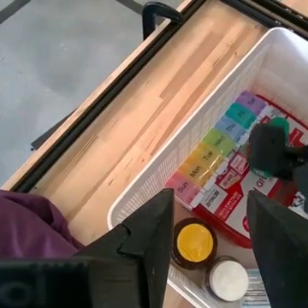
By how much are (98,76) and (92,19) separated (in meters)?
0.426

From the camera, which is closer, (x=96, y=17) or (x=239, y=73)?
(x=239, y=73)

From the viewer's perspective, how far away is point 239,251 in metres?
0.452

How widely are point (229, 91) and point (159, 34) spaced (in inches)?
12.25

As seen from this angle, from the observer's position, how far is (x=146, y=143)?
55.6cm

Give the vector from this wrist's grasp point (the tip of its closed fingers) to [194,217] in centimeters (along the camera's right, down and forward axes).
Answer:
(4.0, 8.0, 32.3)

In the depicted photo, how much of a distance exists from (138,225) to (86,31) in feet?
5.981

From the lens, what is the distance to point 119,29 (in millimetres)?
1707

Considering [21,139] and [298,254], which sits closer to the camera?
[298,254]

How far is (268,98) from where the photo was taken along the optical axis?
1.632ft

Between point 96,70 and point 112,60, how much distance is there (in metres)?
0.112

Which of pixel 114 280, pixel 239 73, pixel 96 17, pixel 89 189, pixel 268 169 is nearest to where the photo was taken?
pixel 114 280

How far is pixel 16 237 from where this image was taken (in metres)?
0.432

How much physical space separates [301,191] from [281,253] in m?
0.195

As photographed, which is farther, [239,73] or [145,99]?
[145,99]

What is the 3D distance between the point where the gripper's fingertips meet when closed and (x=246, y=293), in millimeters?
386

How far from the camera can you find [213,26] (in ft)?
2.164

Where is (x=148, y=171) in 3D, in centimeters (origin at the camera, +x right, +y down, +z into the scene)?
(-0.5, 2.0, 32.3)

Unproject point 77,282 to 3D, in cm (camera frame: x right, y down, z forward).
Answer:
(-1.0, 1.6, 3.6)

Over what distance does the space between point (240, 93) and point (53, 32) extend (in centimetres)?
154.1

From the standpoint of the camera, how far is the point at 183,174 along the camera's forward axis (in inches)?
16.44

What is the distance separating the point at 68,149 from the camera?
0.554m

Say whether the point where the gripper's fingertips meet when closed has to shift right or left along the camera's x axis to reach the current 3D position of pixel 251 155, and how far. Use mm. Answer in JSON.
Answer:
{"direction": "right", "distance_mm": 98}

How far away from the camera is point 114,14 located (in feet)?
5.748

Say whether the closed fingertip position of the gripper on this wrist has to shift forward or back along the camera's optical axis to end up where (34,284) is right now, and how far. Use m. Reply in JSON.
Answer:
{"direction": "back", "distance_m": 0.070}

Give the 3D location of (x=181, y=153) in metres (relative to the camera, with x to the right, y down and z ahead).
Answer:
(0.040, -0.001, 0.392)

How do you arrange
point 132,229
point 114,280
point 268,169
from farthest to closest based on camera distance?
1. point 268,169
2. point 132,229
3. point 114,280
